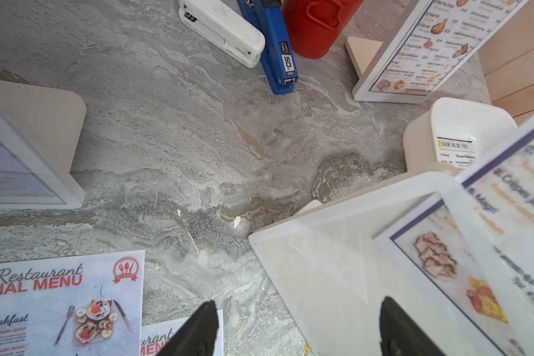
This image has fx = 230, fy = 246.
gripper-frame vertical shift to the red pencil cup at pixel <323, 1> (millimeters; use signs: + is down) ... -136
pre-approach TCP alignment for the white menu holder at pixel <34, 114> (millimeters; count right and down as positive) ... [-238, -41]
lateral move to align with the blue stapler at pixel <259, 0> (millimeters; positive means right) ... -47
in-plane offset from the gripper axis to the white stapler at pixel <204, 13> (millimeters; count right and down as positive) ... [-105, -125]
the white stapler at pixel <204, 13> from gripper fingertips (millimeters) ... 295
